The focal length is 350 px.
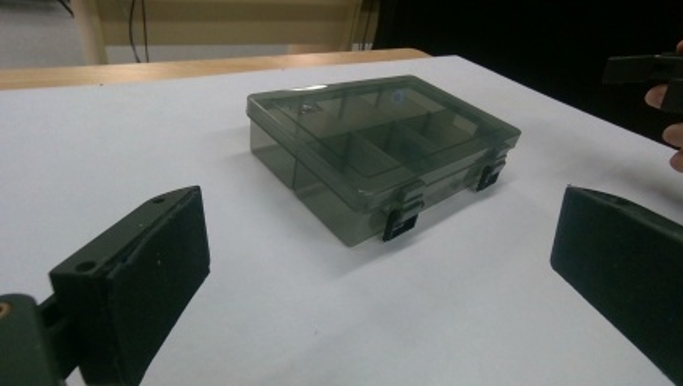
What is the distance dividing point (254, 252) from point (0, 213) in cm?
13.7

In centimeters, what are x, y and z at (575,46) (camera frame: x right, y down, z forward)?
(64.7, -40.6, 95.8)

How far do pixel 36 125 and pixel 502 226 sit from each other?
1.177 feet

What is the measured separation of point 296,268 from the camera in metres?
0.201

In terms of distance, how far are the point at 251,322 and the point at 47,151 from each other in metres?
0.194

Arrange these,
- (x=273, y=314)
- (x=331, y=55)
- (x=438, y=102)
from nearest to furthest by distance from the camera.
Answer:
(x=273, y=314), (x=438, y=102), (x=331, y=55)

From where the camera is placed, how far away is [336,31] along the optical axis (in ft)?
6.109

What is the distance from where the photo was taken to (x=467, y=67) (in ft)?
2.043

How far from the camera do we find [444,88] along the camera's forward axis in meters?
0.516

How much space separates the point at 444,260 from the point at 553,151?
0.267 m

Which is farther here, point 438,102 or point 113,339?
point 438,102

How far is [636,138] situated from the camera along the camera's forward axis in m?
0.496

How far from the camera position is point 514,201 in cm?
30.3

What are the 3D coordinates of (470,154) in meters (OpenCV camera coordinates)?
(0.095, -0.029, 0.258)

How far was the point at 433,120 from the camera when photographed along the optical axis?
0.315 m

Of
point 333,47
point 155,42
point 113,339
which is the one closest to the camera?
point 113,339

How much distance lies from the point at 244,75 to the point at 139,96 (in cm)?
12.1

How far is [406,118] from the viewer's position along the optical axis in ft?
0.973

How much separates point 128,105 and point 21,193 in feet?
0.416

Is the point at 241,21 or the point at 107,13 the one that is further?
the point at 241,21

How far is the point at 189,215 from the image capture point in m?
0.081

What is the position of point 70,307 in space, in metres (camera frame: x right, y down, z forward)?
(-0.044, 0.018, 0.056)

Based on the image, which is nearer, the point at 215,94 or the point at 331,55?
the point at 215,94
